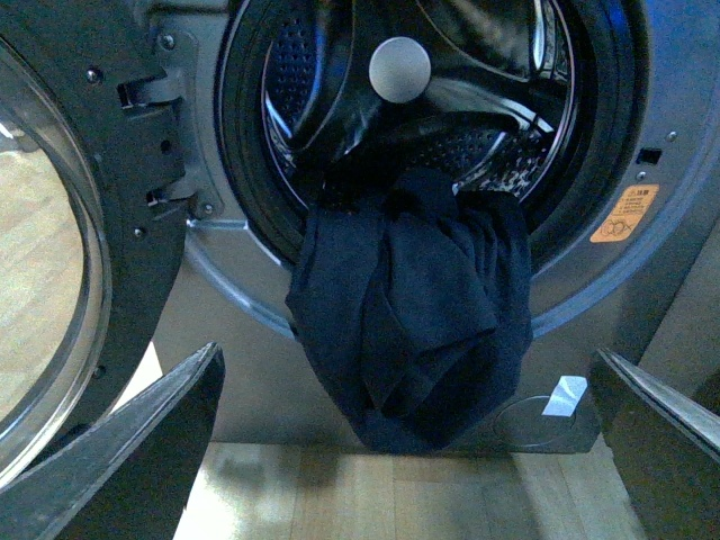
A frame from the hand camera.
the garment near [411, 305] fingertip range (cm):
32.5
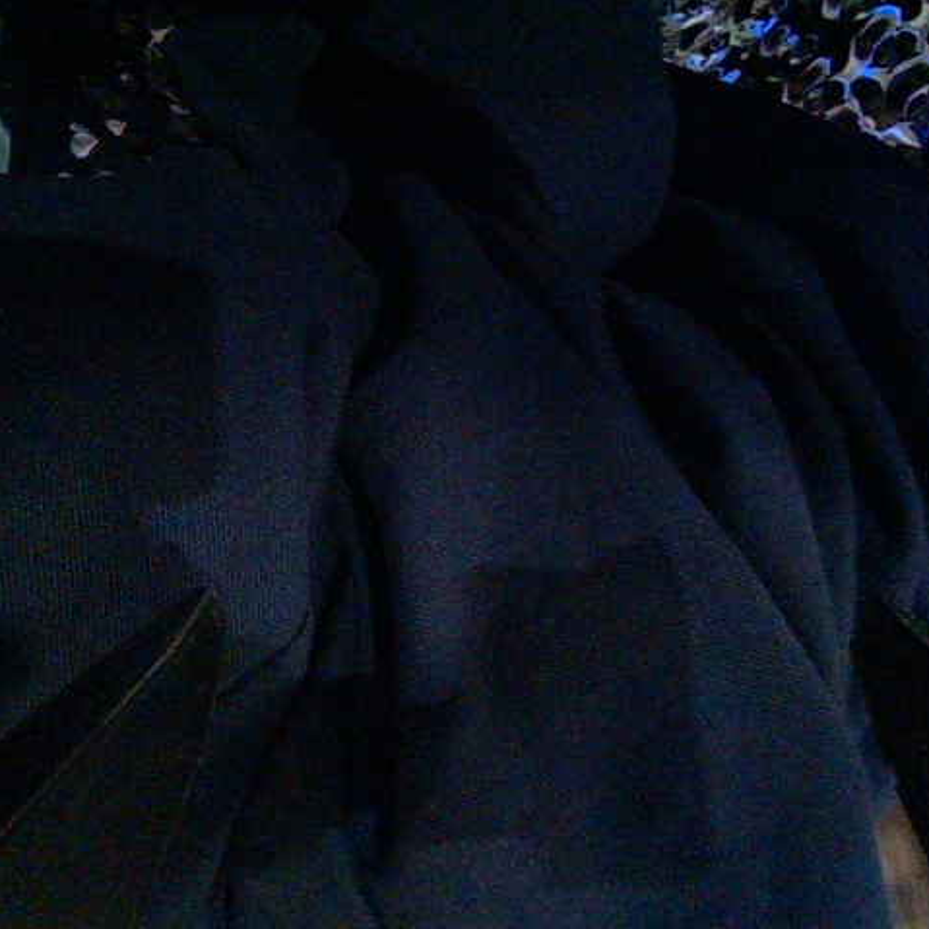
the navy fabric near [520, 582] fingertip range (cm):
3.3
